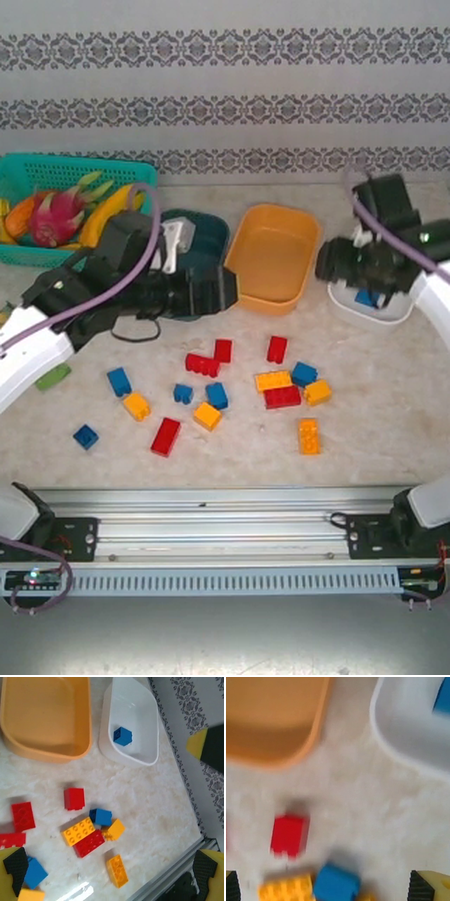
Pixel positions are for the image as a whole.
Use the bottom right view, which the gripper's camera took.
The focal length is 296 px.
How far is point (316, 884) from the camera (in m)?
0.301
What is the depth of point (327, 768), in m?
0.338
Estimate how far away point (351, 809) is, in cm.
32.9
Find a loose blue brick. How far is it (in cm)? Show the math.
Pixel: (335, 884)
Edge pixels: (316, 878), (356, 896)
Span in the image = √((356 - 316)² + (896 - 878)²) = 44 px
True span ≈ 4.5 cm
Distance = focal length · true span / span in the image = 296 · 4.5 / 44 = 30.3 cm
